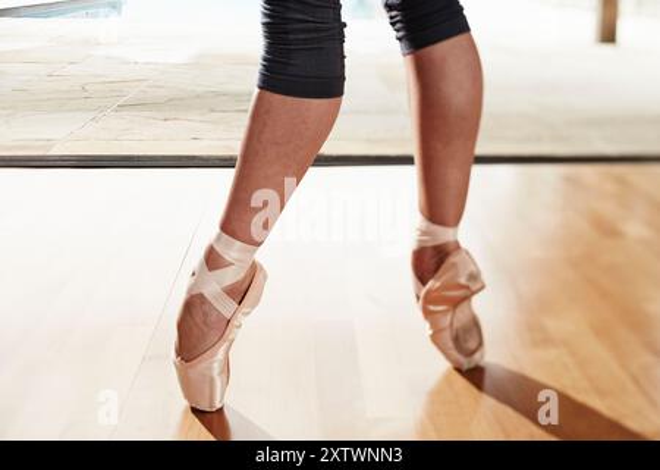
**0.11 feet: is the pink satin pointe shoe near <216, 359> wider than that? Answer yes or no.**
yes

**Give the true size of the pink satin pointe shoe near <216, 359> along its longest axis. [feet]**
About 0.7 feet, I think.

